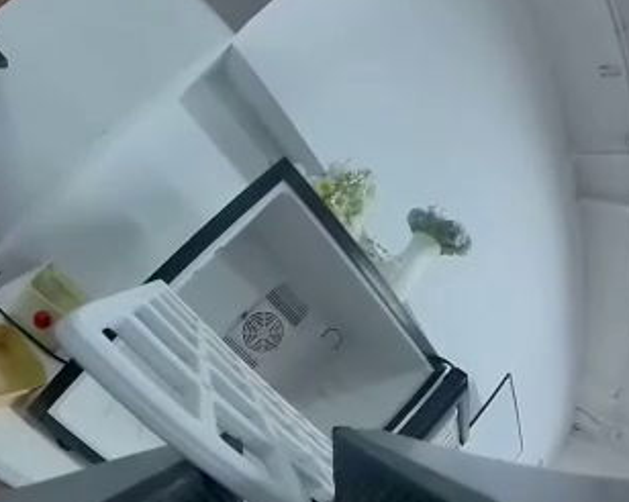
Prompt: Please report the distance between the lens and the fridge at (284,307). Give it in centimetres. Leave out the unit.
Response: 57.3

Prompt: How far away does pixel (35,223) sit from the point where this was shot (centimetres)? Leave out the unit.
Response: 59.3

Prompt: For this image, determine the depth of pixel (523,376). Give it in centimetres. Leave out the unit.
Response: 161.6

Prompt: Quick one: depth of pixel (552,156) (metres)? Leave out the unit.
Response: 1.380

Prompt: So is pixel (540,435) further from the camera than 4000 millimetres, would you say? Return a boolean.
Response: False

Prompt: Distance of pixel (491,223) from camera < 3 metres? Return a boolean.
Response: True

